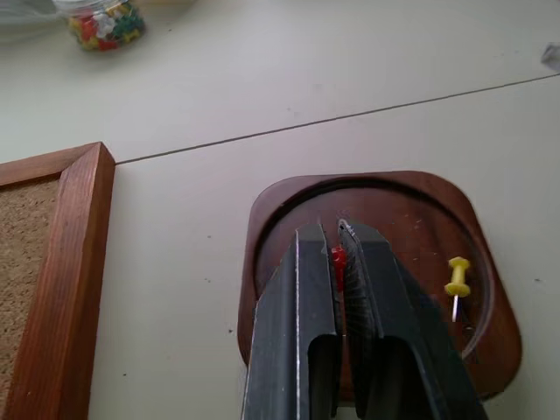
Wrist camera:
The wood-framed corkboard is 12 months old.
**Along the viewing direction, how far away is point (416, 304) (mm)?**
roughly 63 mm

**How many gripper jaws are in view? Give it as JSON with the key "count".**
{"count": 2}

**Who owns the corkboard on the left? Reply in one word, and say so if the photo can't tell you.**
Unknown

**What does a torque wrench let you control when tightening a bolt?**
The tightening torque applied

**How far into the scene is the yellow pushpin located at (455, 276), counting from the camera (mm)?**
roughly 125 mm

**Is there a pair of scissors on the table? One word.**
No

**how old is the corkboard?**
The corkboard is 12 months old.

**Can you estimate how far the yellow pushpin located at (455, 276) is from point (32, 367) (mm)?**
roughly 157 mm

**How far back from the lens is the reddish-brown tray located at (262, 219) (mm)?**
roughly 153 mm

